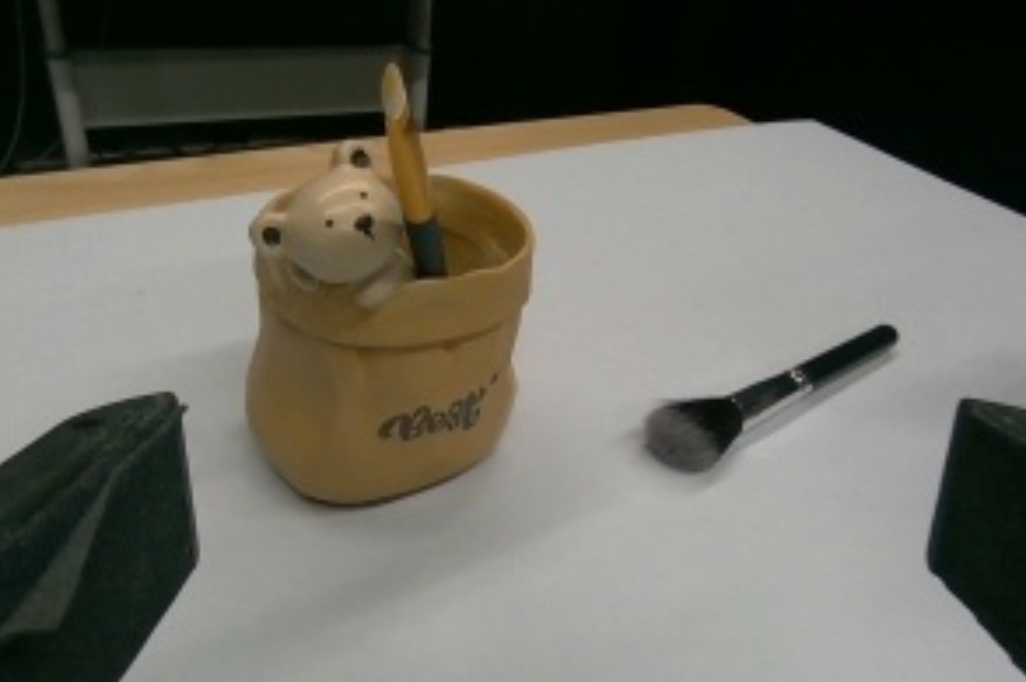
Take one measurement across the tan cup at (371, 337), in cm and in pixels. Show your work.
Real size ≈ 7.2 cm
Edges: (262, 329), (513, 348)
Apparent size = √((513 − 262)² + (348 − 329)²) = 252 px
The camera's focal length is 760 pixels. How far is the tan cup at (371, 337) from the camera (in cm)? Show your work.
Depth = focal length × real size / apparent size = 760 × 7.2 / 252 = 21.7 cm
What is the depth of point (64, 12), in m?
1.361
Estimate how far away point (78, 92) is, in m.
1.444
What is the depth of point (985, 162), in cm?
111.2
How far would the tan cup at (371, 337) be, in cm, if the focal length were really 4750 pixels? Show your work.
Depth = focal length × real size / apparent size = 4750 × 7.2 / 252 = 135.7 cm
